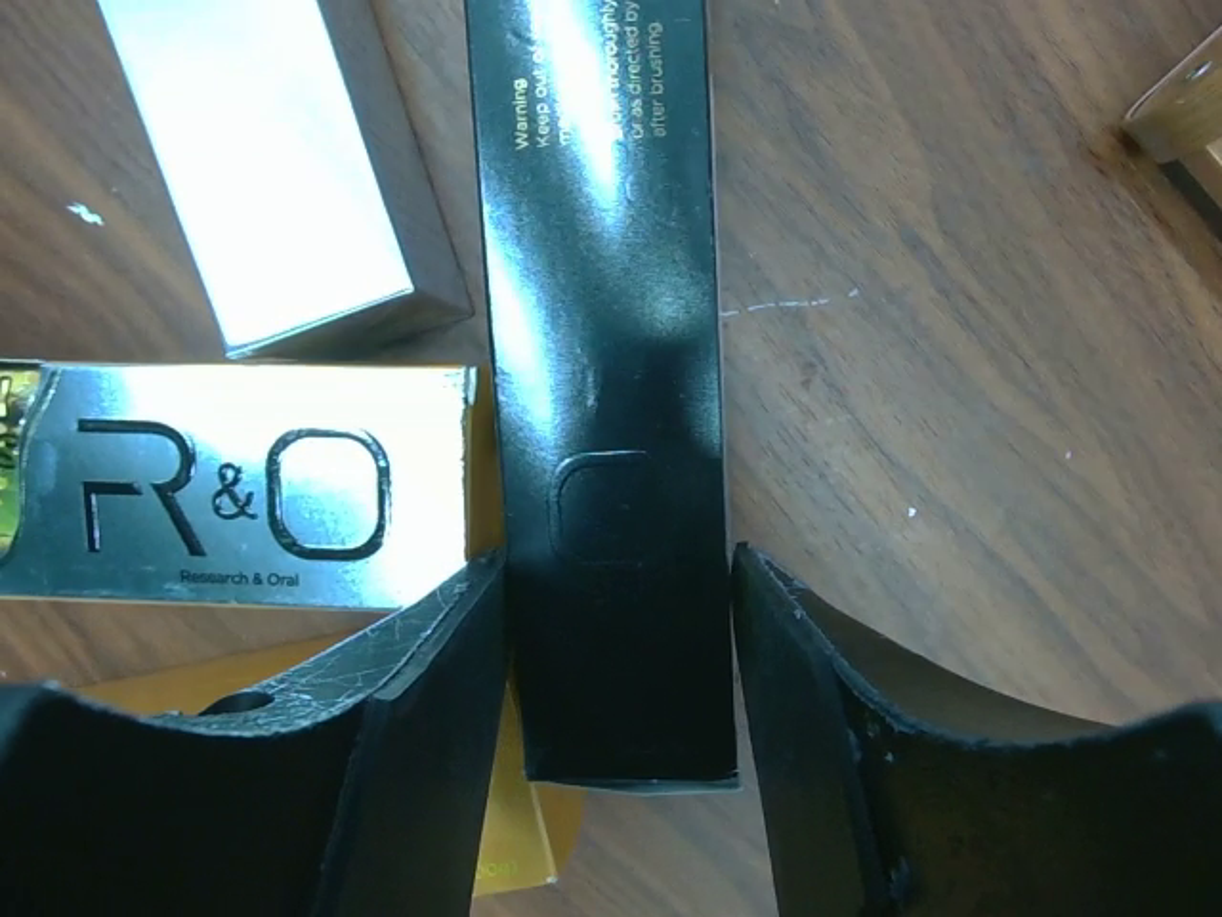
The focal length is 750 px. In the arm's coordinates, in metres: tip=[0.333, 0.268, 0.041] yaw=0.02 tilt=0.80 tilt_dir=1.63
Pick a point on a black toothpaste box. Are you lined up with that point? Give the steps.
Black toothpaste box: at (587, 86)
Going straight down, the gripper lands at: (619, 560)
Offset right in the image ~ -0.003 m
Offset up in the image ~ 0.081 m
Image right, in the arm's axes = (cos(yaw), sin(yaw)) = (cos(0.02), sin(0.02)) = (1.000, 0.020)
Image up, in the arm's axes = (-sin(yaw), cos(yaw)) = (-0.020, 1.000)
Move = offset right * image right + offset up * image up = -0.003 * (1.000, 0.020) + 0.081 * (-0.020, 1.000) = (-0.005, 0.081) m
New position = tip + move = (0.333, 0.268) + (-0.005, 0.081) = (0.328, 0.349) m
Distance to move = sqrt((-0.005)**2 + 0.081**2) = 0.081 m
Lined up (within 0.02 m)? 0.081 >= 0.02, so no
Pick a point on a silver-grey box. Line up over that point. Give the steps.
Silver-grey box: at (270, 104)
Going straight down, the gripper lands at: (619, 560)
Offset right in the image ~ -0.060 m
Offset up in the image ~ 0.083 m
Image right, in the arm's axes = (cos(yaw), sin(yaw)) = (cos(0.02), sin(0.02)) = (1.000, 0.020)
Image up, in the arm's axes = (-sin(yaw), cos(yaw)) = (-0.020, 1.000)
Move = offset right * image right + offset up * image up = -0.060 * (1.000, 0.020) + 0.083 * (-0.020, 1.000) = (-0.062, 0.082) m
New position = tip + move = (0.333, 0.268) + (-0.062, 0.082) = (0.271, 0.350) m
Distance to move = sqrt((-0.062)**2 + 0.082**2) = 0.103 m
Already lined up (within 0.02 m)? 0.103 >= 0.02, so no
